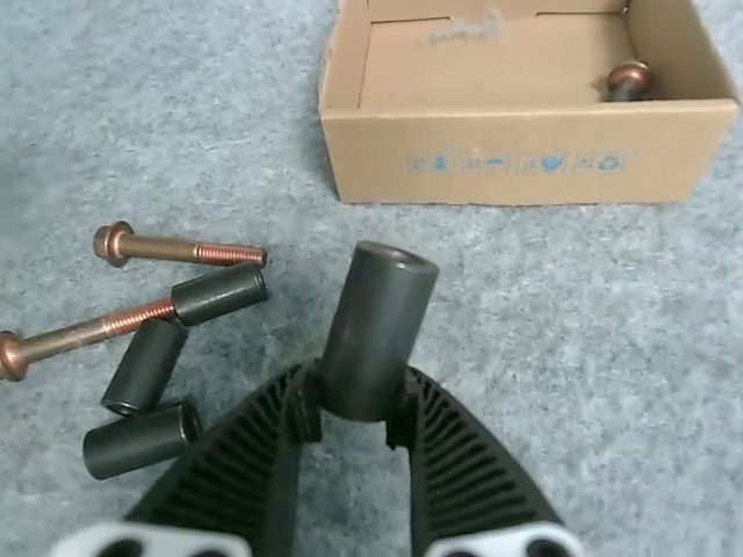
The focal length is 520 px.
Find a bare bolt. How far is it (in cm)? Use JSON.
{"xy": [175, 248], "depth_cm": 22.6}
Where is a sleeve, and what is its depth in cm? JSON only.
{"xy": [374, 330], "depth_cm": 11.0}
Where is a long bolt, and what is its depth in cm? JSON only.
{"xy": [71, 337], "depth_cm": 20.8}
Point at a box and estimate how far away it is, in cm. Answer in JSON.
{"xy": [523, 158], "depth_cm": 21.1}
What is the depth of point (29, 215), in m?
0.258
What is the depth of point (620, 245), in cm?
21.8
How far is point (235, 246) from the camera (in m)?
0.226
